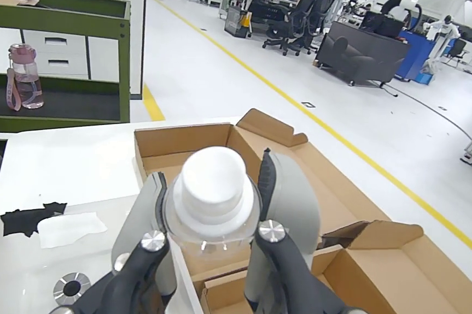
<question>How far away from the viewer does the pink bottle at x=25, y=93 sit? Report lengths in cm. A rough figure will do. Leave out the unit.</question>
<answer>92</answer>
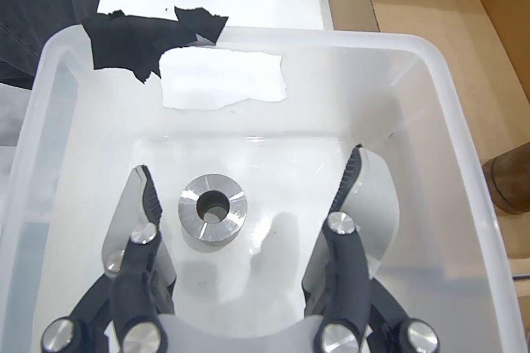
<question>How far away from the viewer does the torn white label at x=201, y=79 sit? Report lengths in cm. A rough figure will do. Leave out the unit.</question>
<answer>15</answer>
